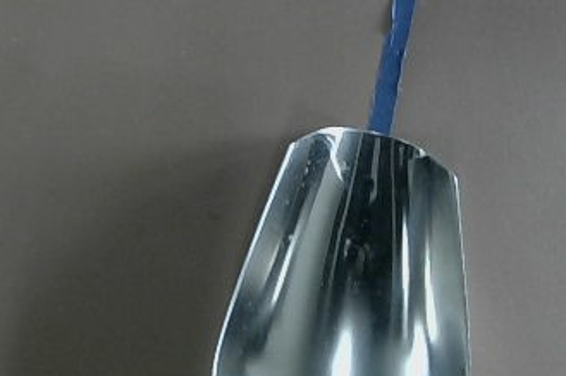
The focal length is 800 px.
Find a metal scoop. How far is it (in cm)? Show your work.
Pixel: (341, 364)
Opposite edges: (221, 338), (467, 338)
Span in the image = 467 - 221 = 246 px
Actual span ≈ 9.9 cm
Distance from the camera = focal length · actual span / span in the image = 800 · 9.9 / 246 = 32.2 cm
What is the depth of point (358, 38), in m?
0.345
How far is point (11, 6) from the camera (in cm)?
34.9
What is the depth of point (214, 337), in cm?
34.2
